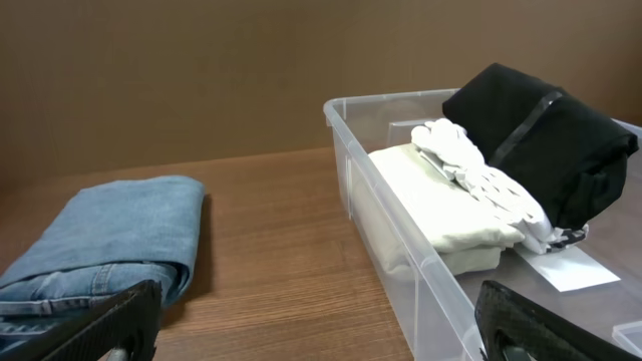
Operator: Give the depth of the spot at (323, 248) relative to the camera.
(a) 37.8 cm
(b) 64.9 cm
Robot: (a)
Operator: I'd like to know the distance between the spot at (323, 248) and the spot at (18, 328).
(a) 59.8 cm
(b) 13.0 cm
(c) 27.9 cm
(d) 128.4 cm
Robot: (c)
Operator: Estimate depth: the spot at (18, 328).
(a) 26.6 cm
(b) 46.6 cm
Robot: (a)
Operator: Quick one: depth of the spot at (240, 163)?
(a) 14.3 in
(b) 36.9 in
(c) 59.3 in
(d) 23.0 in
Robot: (d)
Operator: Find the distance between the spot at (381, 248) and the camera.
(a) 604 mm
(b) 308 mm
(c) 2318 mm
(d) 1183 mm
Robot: (b)
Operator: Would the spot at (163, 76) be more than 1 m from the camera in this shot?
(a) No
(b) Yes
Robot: (a)
